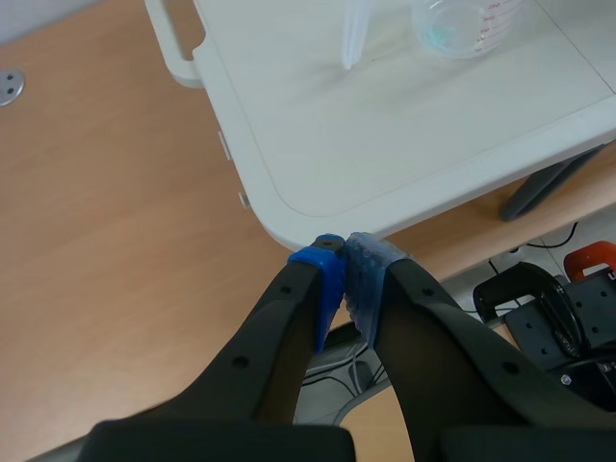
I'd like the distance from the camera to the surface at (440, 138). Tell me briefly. The surface at (440, 138) has a depth from the camera of 27.9 centimeters.
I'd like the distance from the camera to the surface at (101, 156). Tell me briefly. The surface at (101, 156) has a depth from the camera of 59.9 centimeters.
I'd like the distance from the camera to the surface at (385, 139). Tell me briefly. The surface at (385, 139) has a depth from the camera of 28.5 centimeters.
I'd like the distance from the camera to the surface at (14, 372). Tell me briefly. The surface at (14, 372) has a depth from the camera of 52.1 centimeters.
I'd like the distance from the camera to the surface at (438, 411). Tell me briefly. The surface at (438, 411) has a depth from the camera of 7.9 centimeters.
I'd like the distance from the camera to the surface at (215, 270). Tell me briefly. The surface at (215, 270) has a depth from the camera of 51.9 centimeters.
